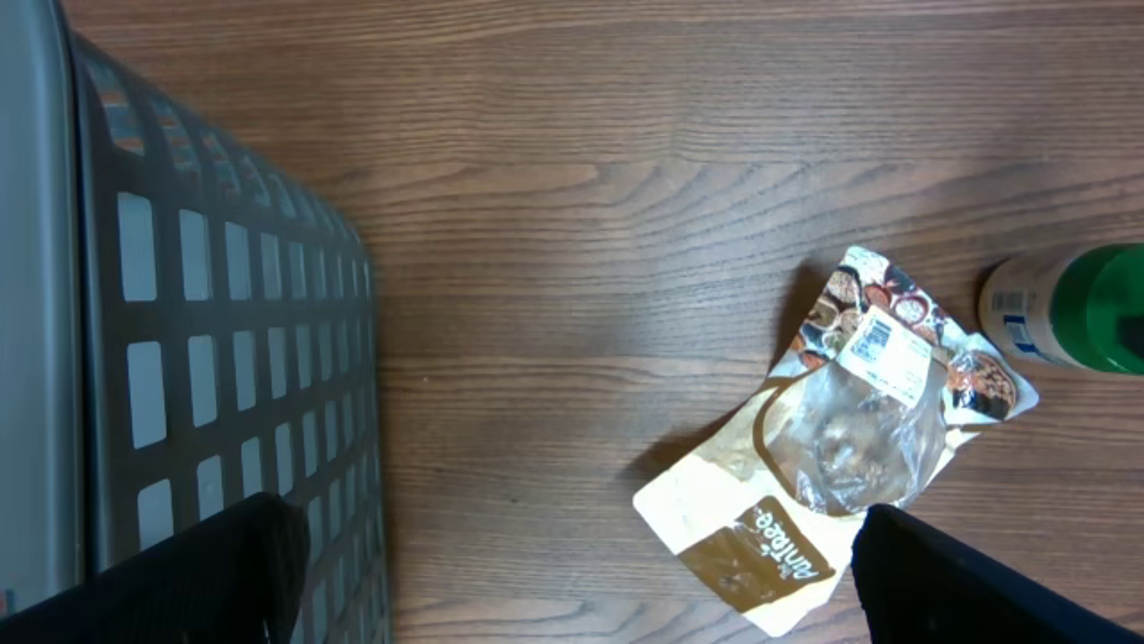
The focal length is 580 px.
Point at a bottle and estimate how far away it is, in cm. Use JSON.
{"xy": [1062, 296], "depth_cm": 29.2}
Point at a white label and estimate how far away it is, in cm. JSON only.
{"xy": [883, 356], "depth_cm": 31.8}
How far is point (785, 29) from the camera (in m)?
0.360
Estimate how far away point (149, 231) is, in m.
0.140
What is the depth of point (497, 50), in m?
0.369
